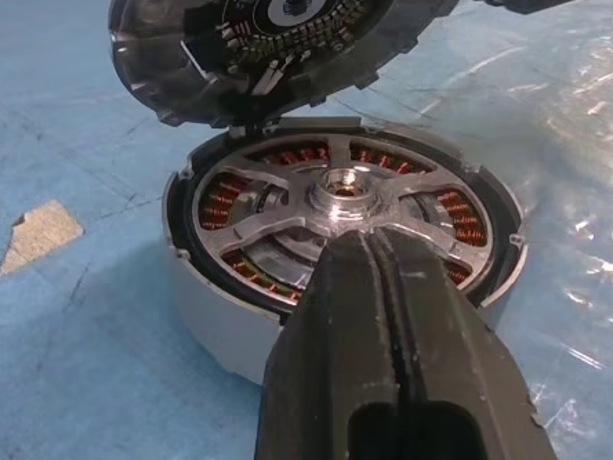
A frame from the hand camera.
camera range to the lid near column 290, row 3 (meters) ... 0.128
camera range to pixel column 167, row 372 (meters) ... 0.137
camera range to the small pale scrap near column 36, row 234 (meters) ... 0.177
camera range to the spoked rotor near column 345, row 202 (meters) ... 0.138
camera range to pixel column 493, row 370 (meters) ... 0.066
